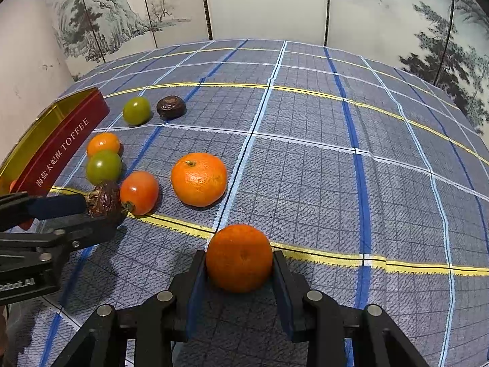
To fit around the small mandarin at column 239, row 268, the fingers should spread 3.6 cm.
As far as I can tell, the small mandarin at column 239, row 268 is 10.0 cm from the camera.
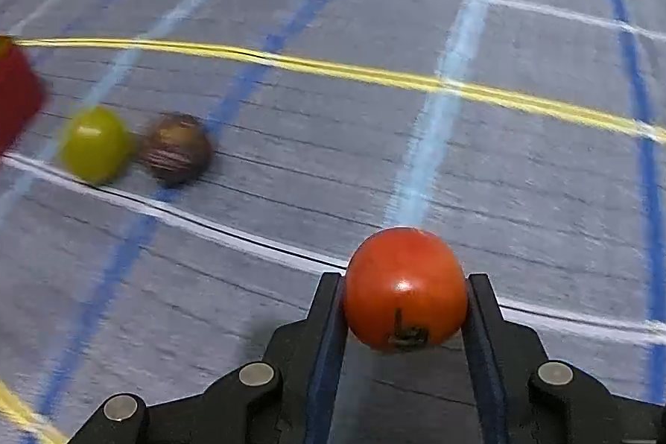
To fit around the red tomato at column 404, row 288, the fingers should spread 2.9 cm.
As far as I can tell, the red tomato at column 404, row 288 is 10.0 cm from the camera.
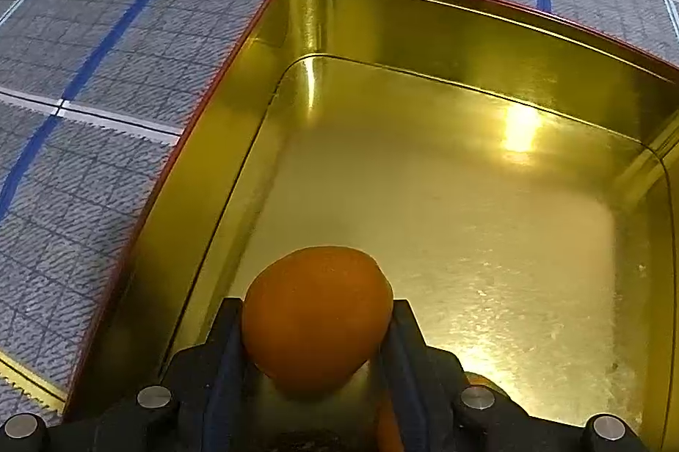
To fit around the small orange fruit at column 316, row 316, the fingers should spread 3.9 cm.
As far as I can tell, the small orange fruit at column 316, row 316 is 9.7 cm from the camera.
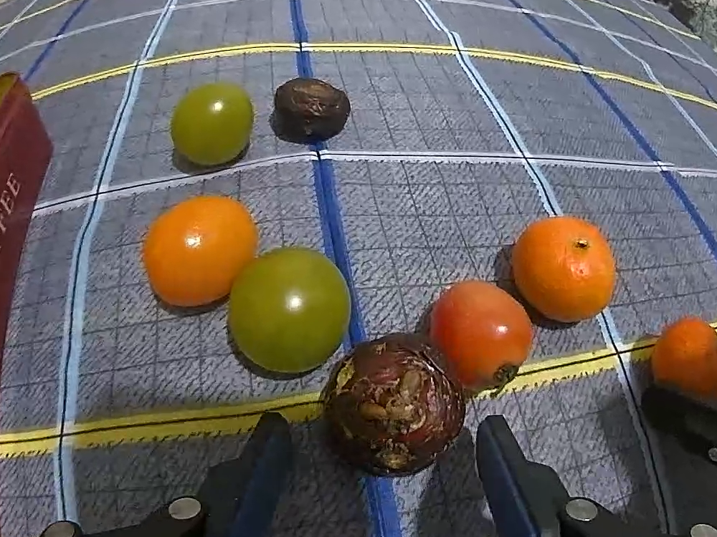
To fit around the mottled brown fruit at column 394, row 404, the fingers should spread 3.7 cm.
As far as I can tell, the mandarin at column 564, row 268 is 13.8 cm from the camera.
